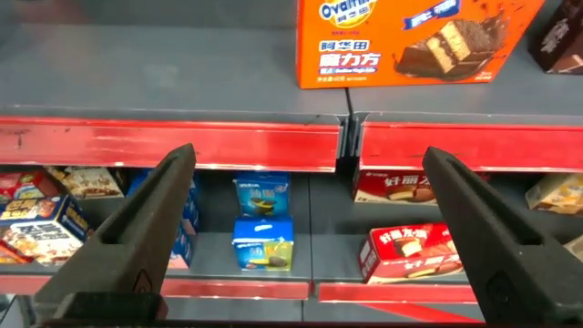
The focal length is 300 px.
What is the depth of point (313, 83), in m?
0.26
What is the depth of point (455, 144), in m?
0.25
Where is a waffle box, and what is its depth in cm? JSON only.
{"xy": [407, 251], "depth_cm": 49.3}
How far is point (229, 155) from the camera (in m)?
0.26
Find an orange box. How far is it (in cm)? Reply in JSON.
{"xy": [375, 42], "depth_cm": 23.7}
